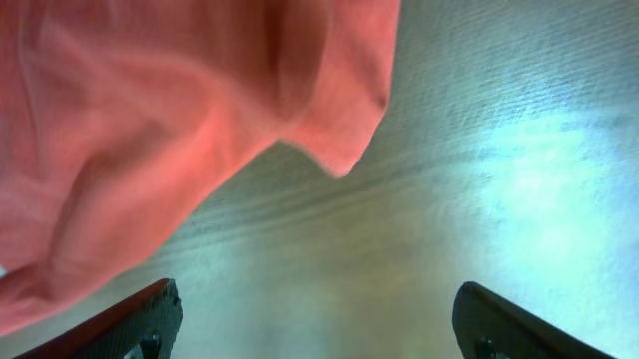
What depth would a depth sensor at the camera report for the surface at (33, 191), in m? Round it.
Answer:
About 0.21 meters.
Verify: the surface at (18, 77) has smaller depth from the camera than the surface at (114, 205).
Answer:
Yep.
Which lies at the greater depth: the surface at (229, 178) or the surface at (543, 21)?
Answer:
The surface at (229, 178).
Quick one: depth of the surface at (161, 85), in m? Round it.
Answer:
About 0.16 meters.
